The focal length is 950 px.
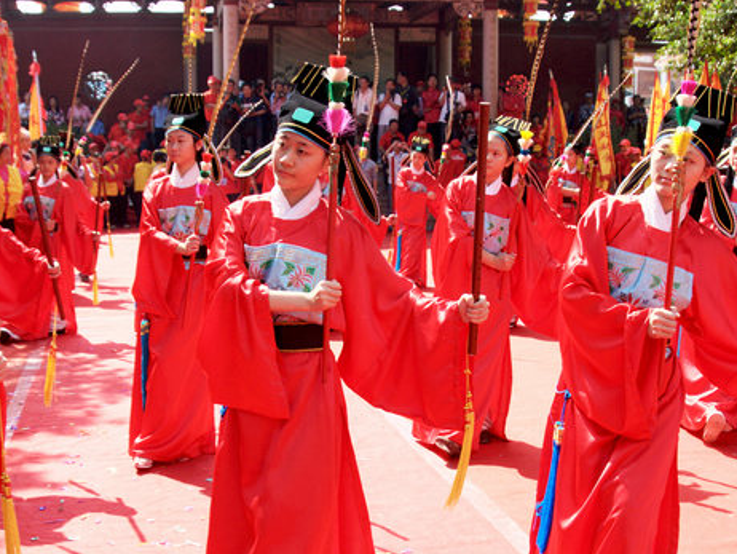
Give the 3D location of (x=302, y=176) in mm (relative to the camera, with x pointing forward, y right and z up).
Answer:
(3154, -221, 332)

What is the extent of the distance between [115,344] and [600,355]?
645 cm

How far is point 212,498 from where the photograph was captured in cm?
310

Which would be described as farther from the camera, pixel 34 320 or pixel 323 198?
pixel 34 320

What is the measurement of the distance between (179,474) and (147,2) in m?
17.9

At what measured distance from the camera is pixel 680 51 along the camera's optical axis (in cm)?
1216

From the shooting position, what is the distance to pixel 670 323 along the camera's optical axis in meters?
3.12

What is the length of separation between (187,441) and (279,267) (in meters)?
2.62

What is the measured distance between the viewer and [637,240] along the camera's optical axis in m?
3.43

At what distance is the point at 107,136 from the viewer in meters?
20.7

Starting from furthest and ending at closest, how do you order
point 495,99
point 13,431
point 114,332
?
1. point 495,99
2. point 114,332
3. point 13,431

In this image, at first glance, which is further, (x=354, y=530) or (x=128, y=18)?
(x=128, y=18)

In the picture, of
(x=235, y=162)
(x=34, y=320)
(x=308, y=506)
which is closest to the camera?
(x=308, y=506)

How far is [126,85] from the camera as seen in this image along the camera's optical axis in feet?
68.6

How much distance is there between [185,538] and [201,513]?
35 cm

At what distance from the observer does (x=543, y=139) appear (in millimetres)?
18778

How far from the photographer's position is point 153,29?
2084cm

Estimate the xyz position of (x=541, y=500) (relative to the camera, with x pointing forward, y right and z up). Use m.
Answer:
(3.49, 0.62, -0.80)

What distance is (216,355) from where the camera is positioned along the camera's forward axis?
10.0 ft

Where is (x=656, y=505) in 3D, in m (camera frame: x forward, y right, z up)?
(3.29, 0.96, -0.77)

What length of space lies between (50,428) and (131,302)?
511 cm

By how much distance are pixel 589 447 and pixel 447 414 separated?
1.77 feet

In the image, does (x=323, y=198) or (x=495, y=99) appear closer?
(x=323, y=198)
